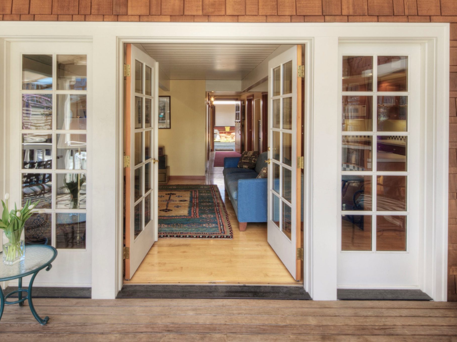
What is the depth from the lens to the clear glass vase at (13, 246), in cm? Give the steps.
Edge pixels: (13, 231), (13, 264)
True size parallel to the image plane ≈ 20.4 cm
Apparent size = 264 − 231 = 33 px
Focal length ≈ 380 px
Depth = focal length × true size / apparent size = 380 × 20.4 / 33 = 234.9 cm
